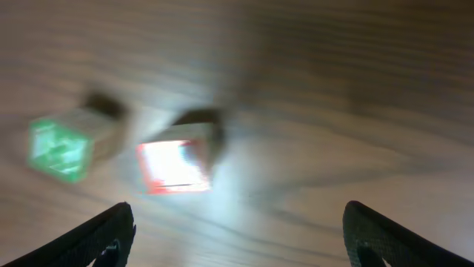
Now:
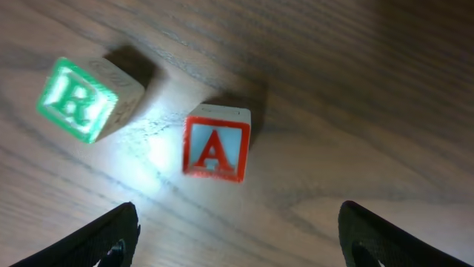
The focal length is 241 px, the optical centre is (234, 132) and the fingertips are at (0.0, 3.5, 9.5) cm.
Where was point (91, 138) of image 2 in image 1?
[73, 177]
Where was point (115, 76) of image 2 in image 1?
[87, 121]
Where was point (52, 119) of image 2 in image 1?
[43, 168]
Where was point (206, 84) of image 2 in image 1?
[170, 109]
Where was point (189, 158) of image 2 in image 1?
[150, 178]
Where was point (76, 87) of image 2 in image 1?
[55, 139]
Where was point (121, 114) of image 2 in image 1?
[99, 151]
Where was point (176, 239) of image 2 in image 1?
[169, 245]
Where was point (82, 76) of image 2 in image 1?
[56, 130]
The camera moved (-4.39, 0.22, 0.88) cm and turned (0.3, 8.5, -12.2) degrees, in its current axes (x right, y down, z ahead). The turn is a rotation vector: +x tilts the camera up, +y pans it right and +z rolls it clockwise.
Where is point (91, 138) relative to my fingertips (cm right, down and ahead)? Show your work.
Match in image 1: (73, 177)
Lens distortion: small
With the camera's turn undone = (73, 177) rotated by (-0.3, -8.5, 12.2) degrees = (8, 140)
Parallax in x = 8 - 91 = -83 px
Pixels from centre = 8 - 234 = -226 px
Depth = (focal length * move right - pixels from centre * move ahead) / parallax = (241 * (-4.39) - (-226) * 0.88) / (-83) = (-1057.99 - (-198.88)) / (-83) = -859.11 / (-83) = 10.4 cm
Right of the camera = (x - centre x) * depth / focal length = (91 - 234) * 10.4 / 241 = -6.2 cm
Down from the camera = (y - centre y) * depth / focal length = (138 - 132) * 10.4 / 241 = 0.3 cm
From the fingertips = (right, down, depth) - fingertips = (-6.2, 0.3, 10.4) - (0.0, 3.5, 9.5) = (-6.2, -3.2, 0.9) cm
Between the fingers? no
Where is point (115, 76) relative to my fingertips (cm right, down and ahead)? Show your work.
Match in image 1: (87, 121)
Lens distortion: small
With the camera's turn undone = (87, 121) rotated by (-0.3, -8.5, 12.2) degrees = (39, 83)
Parallax in x = 39 - 115 = -76 px
Pixels from centre = 39 - 234 = -195 px
Depth = (focal length * move right - pixels from centre * move ahead) / parallax = (241 * (-4.39) - (-195) * 0.88) / (-76) = (-1057.99 - (-171.6)) / (-76) = -886.39 / (-76) = 11.7 cm
Right of the camera = (x - centre x) * depth / focal length = (115 - 234) * 11.7 / 241 = -5.8 cm
Down from the camera = (y - centre y) * depth / focal length = (76 - 132) * 11.7 / 241 = -2.7 cm
From the fingertips = (right, down, depth) - fingertips = (-5.8, -2.7, 11.7) - (0.0, 3.5, 9.5) = (-5.8, -6.2, 2.2) cm
Between the fingers? no
